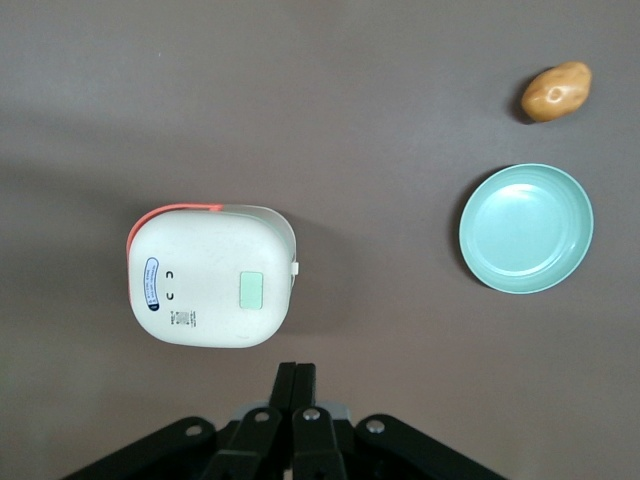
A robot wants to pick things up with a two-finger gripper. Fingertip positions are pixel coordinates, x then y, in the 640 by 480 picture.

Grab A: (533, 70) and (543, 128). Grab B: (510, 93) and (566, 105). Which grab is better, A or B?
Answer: A

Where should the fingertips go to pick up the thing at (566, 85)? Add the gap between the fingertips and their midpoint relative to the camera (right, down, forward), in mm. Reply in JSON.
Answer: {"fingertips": [[543, 65], [561, 123]], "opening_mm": 86, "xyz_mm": [322, -207, 540]}

